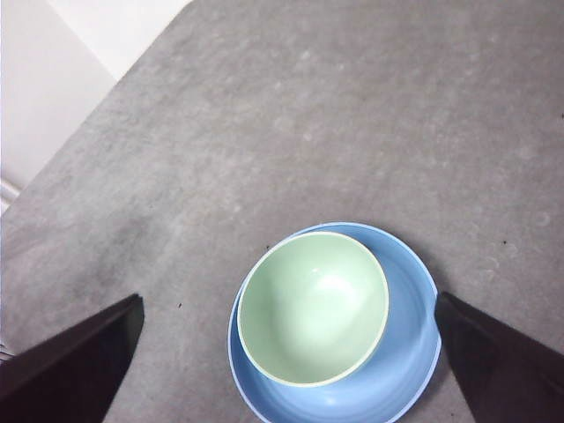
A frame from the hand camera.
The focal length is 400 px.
What is the true 3D distance from the point at (496,119) to the bowl at (313,307)? Answer: Roughly 28.9 centimeters in a straight line.
Let me know the depth of the point at (496,119). Answer: I'd say 44.2 centimeters.
checking depth order, the bowl at (313,307) or the point at (359,70) nearer the camera? Answer: The bowl at (313,307) is nearer.
the plate at (413,308) or the point at (212,128) nearer to camera Answer: The plate at (413,308) sits closer.
Which object has the greater depth, the point at (123,152) or the point at (307,360)? Answer: The point at (123,152) is the more distant one.
For this image, determine the depth of the point at (317,411). Answer: I'd estimate 34.5 centimeters.
How far is the point at (334,77) from me, looking through this camera? Answer: Estimated at 58.7 centimeters.
Can you estimate how far the point at (317,411) is from the plate at (413,308)? Answer: roughly 12.2 centimeters
